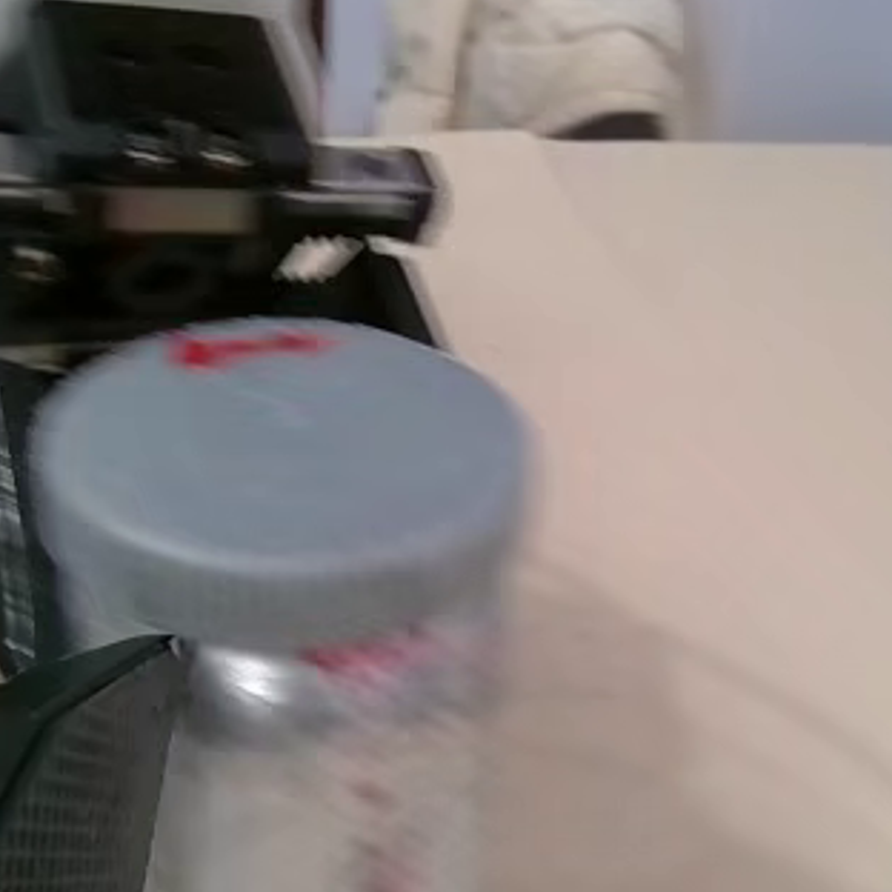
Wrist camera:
Q1. Would you mind estimating how wide the grey lid is, in inches?
A1. 2.0

Q2. If I'm looking through this camera, how far away is the grey lid, in inches?
A2. 4.4

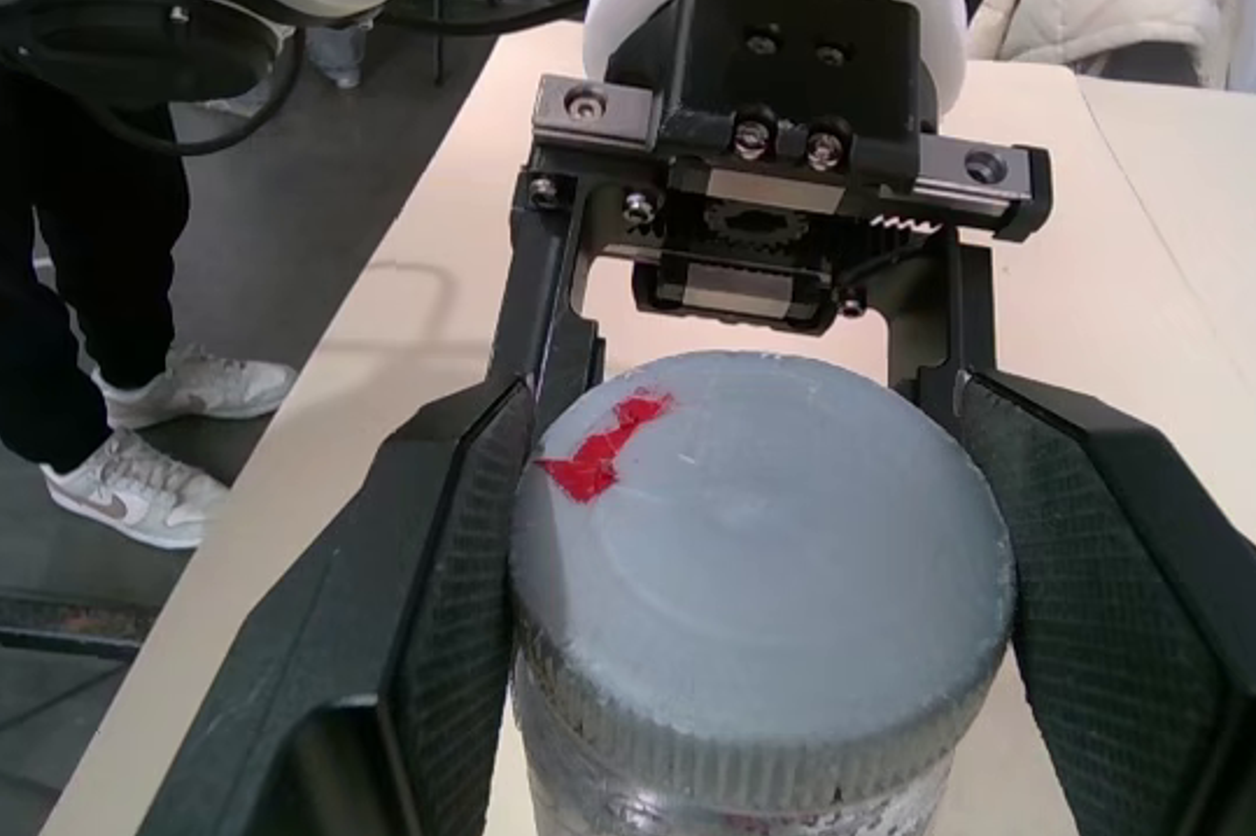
Q3. Would you mind estimating how wide the grey ribbed lid is, in inches?
A3. 1.7

Q4. If I'm looking through this camera, how far away is the grey ribbed lid, in inches?
A4. 3.2

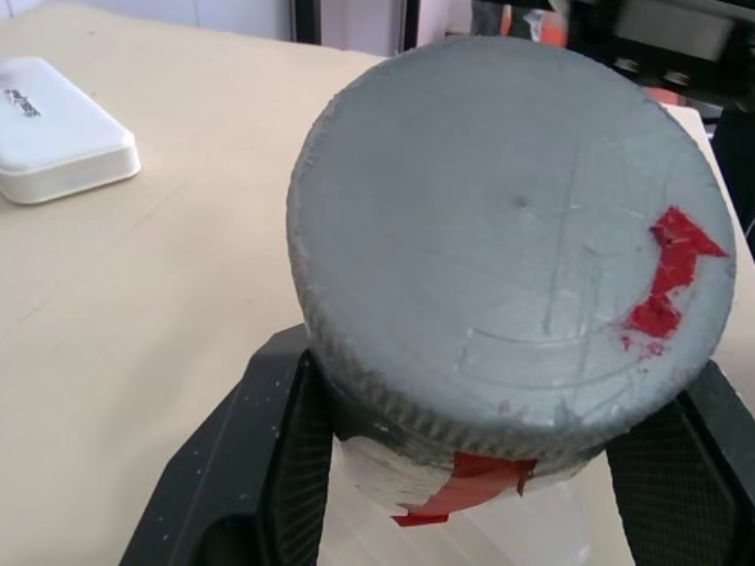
Q5. If I'm looking through this camera, how far away is the grey lid, in inches?
A5. 2.5

